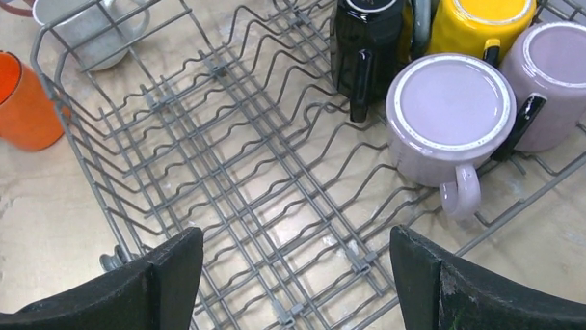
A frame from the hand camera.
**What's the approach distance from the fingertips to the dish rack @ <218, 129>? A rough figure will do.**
25 cm

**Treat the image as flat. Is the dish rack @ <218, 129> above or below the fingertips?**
above

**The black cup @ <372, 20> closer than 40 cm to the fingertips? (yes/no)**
yes

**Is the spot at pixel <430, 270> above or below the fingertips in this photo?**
below

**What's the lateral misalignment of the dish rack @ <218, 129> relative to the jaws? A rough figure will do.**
9 cm to the left

